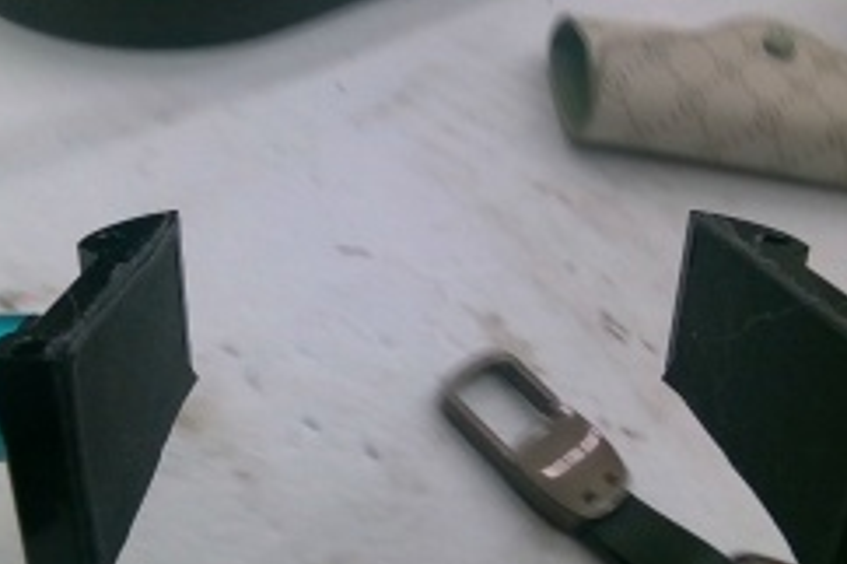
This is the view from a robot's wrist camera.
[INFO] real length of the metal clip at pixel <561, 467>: 4.3 cm
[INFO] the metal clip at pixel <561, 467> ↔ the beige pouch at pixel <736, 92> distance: 13.6 cm
